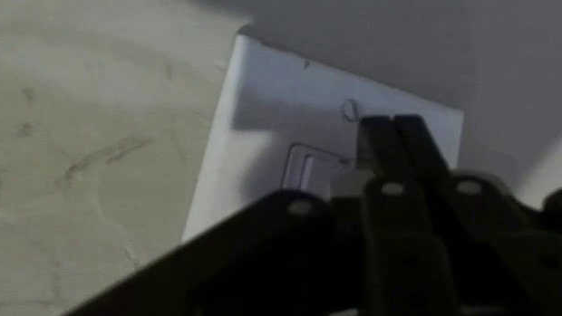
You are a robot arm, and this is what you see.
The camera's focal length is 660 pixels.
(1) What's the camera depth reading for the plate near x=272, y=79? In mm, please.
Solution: 200
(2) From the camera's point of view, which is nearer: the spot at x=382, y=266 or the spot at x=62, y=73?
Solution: spot at x=382, y=266
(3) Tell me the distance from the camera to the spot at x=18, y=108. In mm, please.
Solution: 176
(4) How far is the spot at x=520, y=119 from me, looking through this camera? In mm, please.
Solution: 232
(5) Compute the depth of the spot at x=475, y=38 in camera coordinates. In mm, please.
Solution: 230
